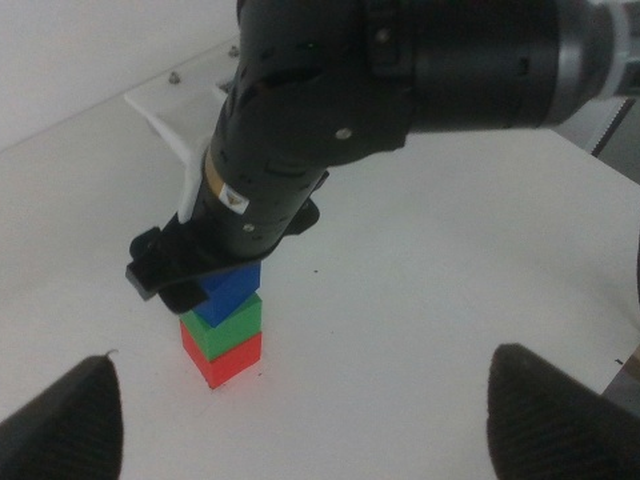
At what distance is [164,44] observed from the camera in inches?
28.88

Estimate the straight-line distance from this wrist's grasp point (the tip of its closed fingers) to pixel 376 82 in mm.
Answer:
124

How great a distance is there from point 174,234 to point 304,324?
0.24m

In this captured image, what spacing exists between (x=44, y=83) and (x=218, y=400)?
1.311 ft

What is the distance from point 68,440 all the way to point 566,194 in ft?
2.17

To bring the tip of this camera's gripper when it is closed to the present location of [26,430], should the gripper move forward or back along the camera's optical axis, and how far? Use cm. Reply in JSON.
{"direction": "back", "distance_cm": 3.4}

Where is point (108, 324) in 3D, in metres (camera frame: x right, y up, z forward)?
(-0.194, -0.078, 0.547)

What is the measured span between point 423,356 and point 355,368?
0.06 meters

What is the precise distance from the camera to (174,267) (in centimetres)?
34.4

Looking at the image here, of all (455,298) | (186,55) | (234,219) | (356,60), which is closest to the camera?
(356,60)

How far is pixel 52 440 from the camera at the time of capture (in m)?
0.09

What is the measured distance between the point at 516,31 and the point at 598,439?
15.4 cm

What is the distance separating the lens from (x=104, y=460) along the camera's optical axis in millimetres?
106

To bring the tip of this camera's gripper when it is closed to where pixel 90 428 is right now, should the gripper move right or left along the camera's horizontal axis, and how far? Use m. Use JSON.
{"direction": "left", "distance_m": 0.036}

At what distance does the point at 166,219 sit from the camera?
0.62 meters

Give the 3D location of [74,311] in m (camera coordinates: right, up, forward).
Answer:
(-0.229, -0.066, 0.552)

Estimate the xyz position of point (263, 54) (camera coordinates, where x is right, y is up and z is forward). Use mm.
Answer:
(-20, 67, 218)

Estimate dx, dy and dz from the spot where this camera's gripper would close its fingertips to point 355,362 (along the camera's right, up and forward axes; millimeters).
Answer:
(33, -80, 421)

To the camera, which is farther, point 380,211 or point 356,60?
point 380,211

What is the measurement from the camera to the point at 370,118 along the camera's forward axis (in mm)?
213

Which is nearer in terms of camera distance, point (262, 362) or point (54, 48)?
point (262, 362)

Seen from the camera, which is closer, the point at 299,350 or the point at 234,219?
the point at 234,219

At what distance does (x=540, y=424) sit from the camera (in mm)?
98

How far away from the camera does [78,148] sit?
2.204 feet

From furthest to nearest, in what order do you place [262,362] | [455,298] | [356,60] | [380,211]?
[380,211] → [455,298] → [262,362] → [356,60]

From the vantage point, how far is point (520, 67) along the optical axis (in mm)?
202

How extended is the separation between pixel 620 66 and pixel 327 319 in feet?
1.28
